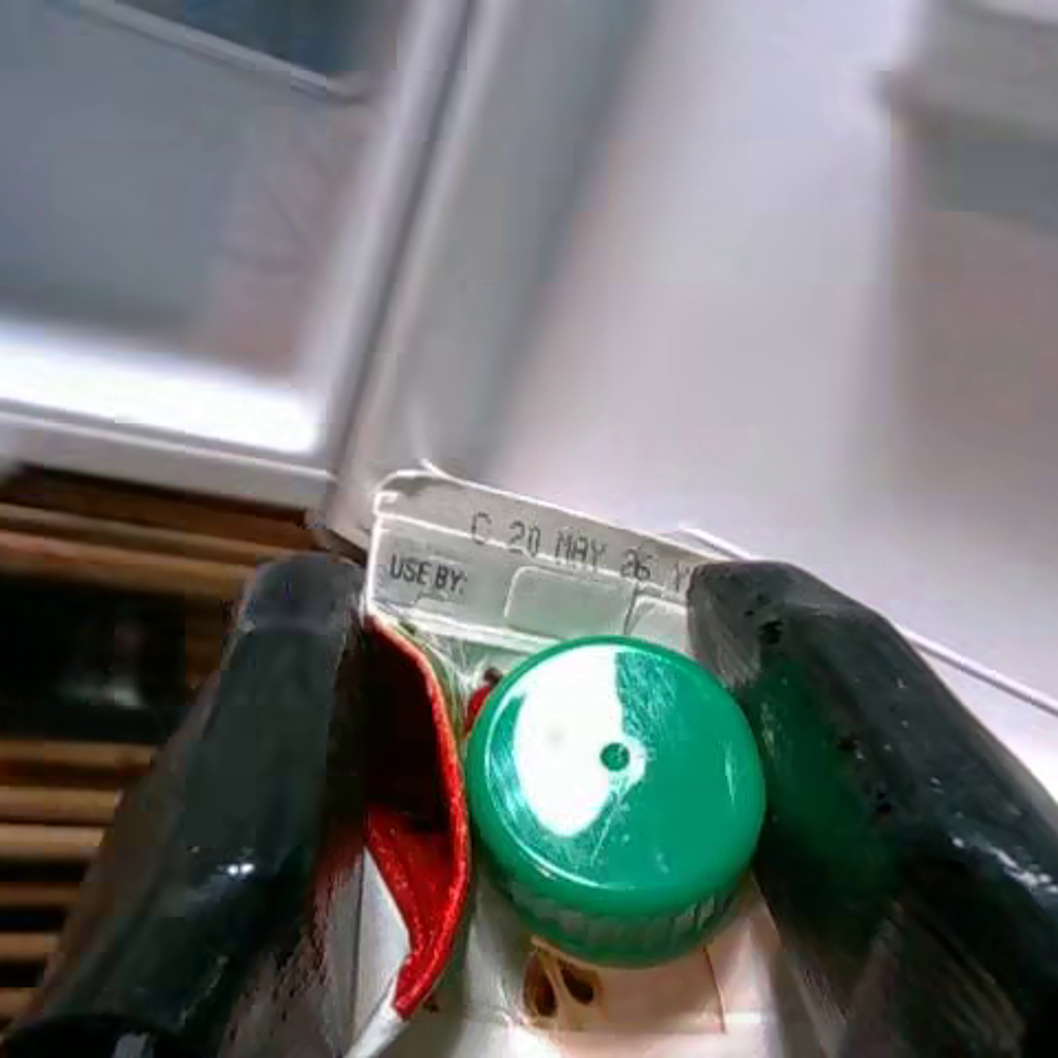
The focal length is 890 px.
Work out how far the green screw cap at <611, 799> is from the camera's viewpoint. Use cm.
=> 7.6 centimeters, roughly.
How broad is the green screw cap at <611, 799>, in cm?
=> Around 2.5 centimeters across.
